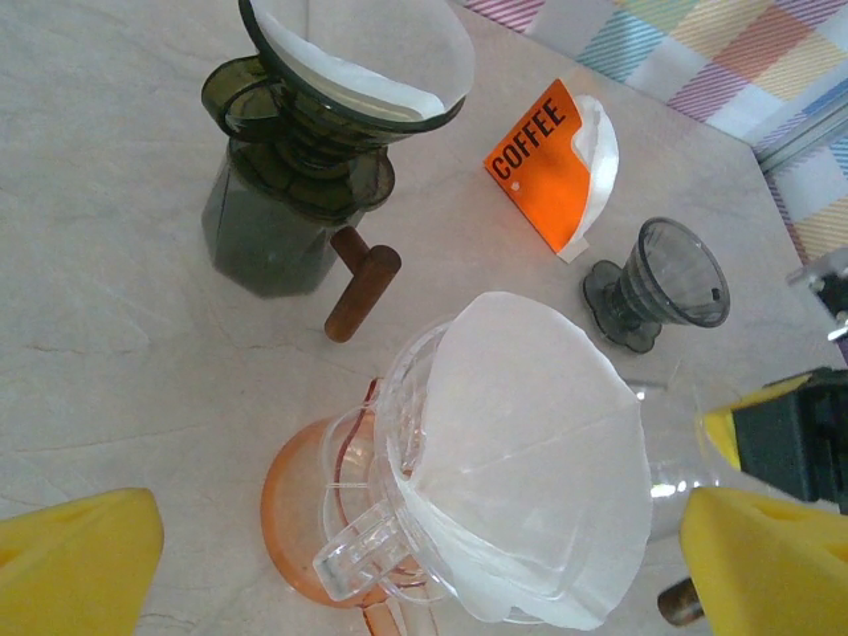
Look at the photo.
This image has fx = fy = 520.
Describe the white paper coffee filter's position with the gripper's fingertips as the reference point: three values x, y, z in m, camera axes x right, y down, z forward.
0.035, 0.003, 0.074
What is the position of the orange carafe in m, measured from the camera along the axes x right, y down, z forward?
-0.069, 0.106, 0.296
